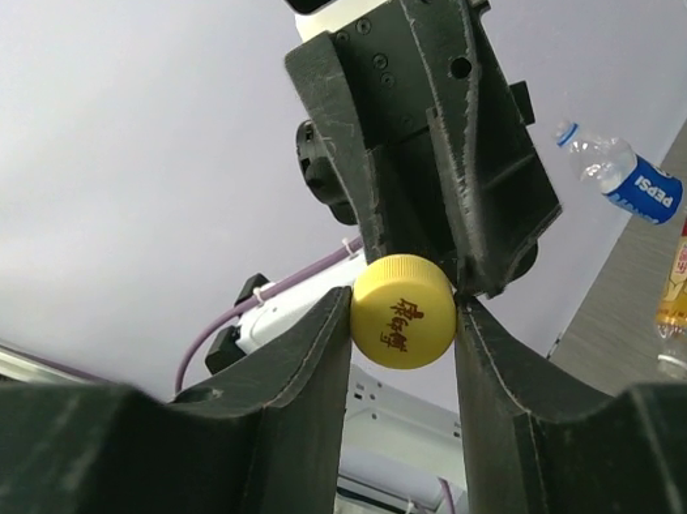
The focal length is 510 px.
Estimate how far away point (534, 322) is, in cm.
85.1
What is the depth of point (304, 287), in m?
0.374
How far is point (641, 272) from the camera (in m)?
0.687
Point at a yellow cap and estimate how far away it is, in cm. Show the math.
Pixel: (402, 322)
Edges: (402, 255), (402, 368)
Size in the image = 368 − 255 = 113 px
Real size ≈ 3.0 cm
Depth = focal length × real size ÷ size in the image = 510 × 3.0 ÷ 113 = 13.5 cm
